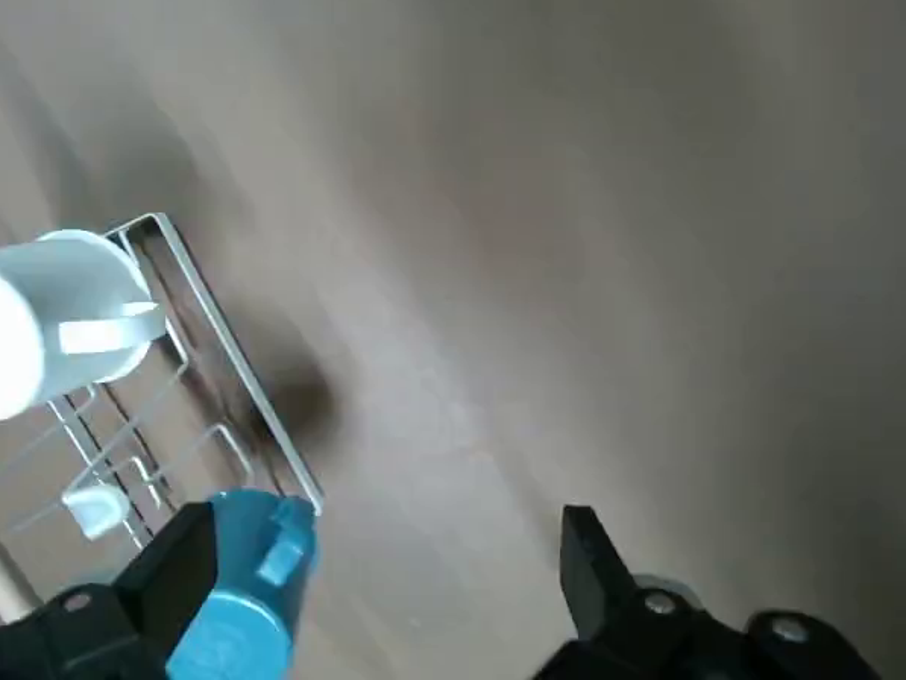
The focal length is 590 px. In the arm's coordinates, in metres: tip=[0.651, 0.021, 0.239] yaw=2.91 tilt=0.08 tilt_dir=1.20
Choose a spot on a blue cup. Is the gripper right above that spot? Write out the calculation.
Blue cup: at (245, 588)
Where the gripper would land: (420, 328)
Offset right in the picture ~ -0.070 m
Offset up in the picture ~ -0.079 m
Picture right, in the arm's axes = (cos(yaw), sin(yaw)) = (cos(2.91), sin(2.91)) = (-0.973, 0.230)
Picture up, in the arm's axes = (-sin(yaw), cos(yaw)) = (-0.230, -0.973)
Move = offset right * picture right + offset up * picture up = -0.070 * (-0.973, 0.230) + (-0.079) * (-0.230, -0.973) = (0.086, 0.061) m
Target = tip + move = (0.651, 0.021) + (0.086, 0.061) = (0.737, 0.082) m
Distance to move = sqrt(0.086**2 + 0.061**2) = 0.105 m
Lined up (within 0.02 m)? 0.105 >= 0.02, so no
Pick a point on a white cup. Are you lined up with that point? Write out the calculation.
White cup: at (34, 322)
Where the gripper would land: (420, 328)
Offset right in the picture ~ -0.140 m
Offset up in the picture ~ 0.038 m
Picture right, in the arm's axes = (cos(yaw), sin(yaw)) = (cos(2.91), sin(2.91)) = (-0.973, 0.230)
Picture up, in the arm's axes = (-sin(yaw), cos(yaw)) = (-0.230, -0.973)
Move = offset right * picture right + offset up * picture up = -0.140 * (-0.973, 0.230) + 0.038 * (-0.230, -0.973) = (0.127, -0.069) m
Target = tip + move = (0.651, 0.021) + (0.127, -0.069) = (0.778, -0.048) m
Distance to move = sqrt(0.127**2 + (-0.069)**2) = 0.145 m
Lined up (within 0.02 m)? 0.145 >= 0.02, so no
